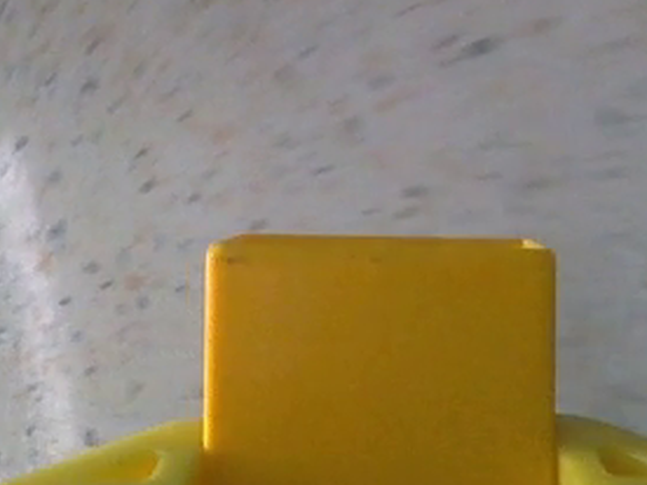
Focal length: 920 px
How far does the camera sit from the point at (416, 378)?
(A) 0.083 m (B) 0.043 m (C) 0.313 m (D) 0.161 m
(A)

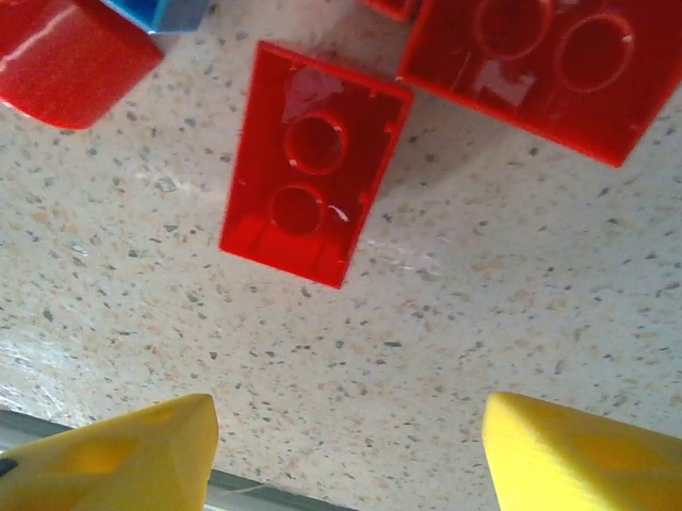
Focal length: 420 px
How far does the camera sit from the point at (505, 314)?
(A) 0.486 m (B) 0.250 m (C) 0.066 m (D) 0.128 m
(D)

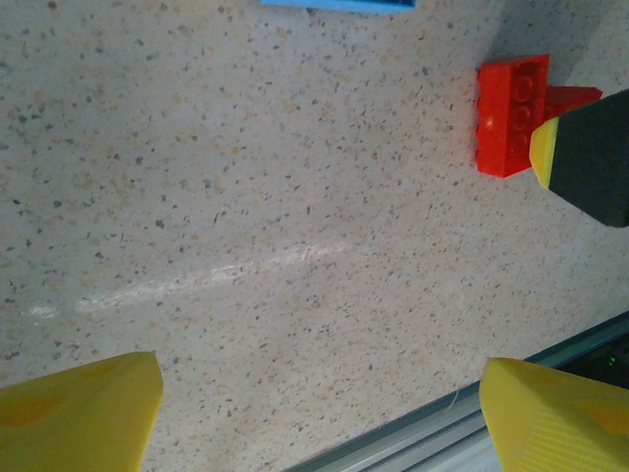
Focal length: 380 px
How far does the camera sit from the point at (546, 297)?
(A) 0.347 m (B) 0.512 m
(A)

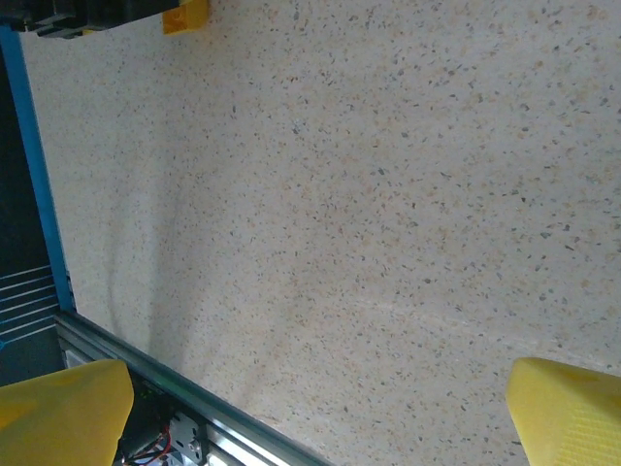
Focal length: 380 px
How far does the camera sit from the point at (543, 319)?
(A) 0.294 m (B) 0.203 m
(B)

